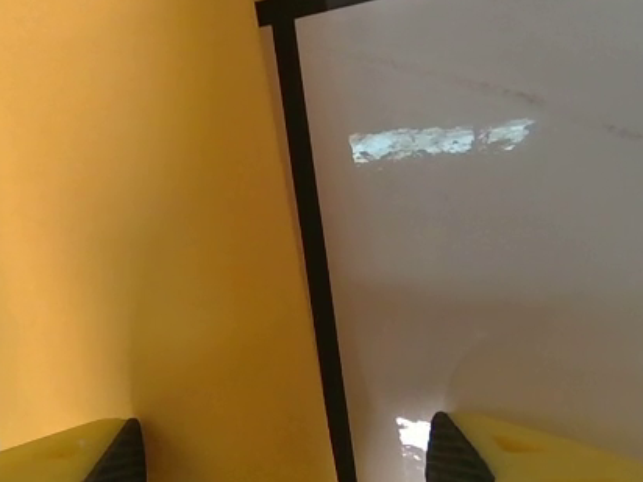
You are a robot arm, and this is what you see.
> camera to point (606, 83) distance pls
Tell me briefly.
Looking through the camera, point (606, 83) is about 0.079 m away.
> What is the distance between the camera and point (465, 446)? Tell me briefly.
The picture puts point (465, 446) at a depth of 0.080 m.
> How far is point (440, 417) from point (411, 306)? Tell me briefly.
Point (440, 417) and point (411, 306) sit about 0.017 m from each other.
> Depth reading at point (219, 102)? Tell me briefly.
The camera is separated from point (219, 102) by 0.091 m.
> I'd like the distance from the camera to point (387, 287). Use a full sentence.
From the viewpoint of this photo, point (387, 287) is 0.097 m away.
